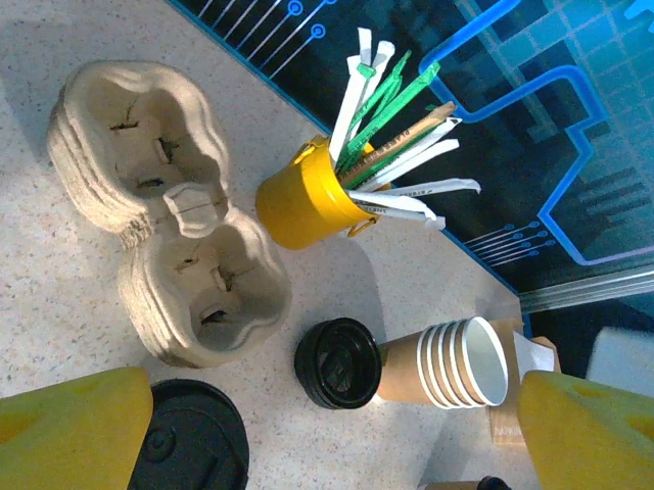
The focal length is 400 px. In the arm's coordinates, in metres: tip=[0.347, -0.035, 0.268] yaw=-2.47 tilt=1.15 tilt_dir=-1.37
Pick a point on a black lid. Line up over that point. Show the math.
Black lid: at (337, 362)
Where the gripper would land: (50, 423)
Error right in the picture ~ 0.237 m
Error up in the picture ~ 0.070 m
Picture right, in the arm's axes = (cos(yaw), sin(yaw)) = (cos(-2.47), sin(-2.47)) = (-0.783, -0.622)
Picture up, in the arm's axes = (-sin(yaw), cos(yaw)) = (0.622, -0.783)
Move = error right * picture right + error up * picture up = 0.237 * (-0.783, -0.622) + 0.070 * (0.622, -0.783) = (-0.142, -0.202) m
Target = tip + move = (0.347, -0.035) + (-0.142, -0.202) = (0.205, -0.237) m
Length of the move = sqrt((-0.142)**2 + (-0.202)**2) = 0.247 m
Lined up before moving (within 0.02 m)? 0.247 >= 0.02, so no
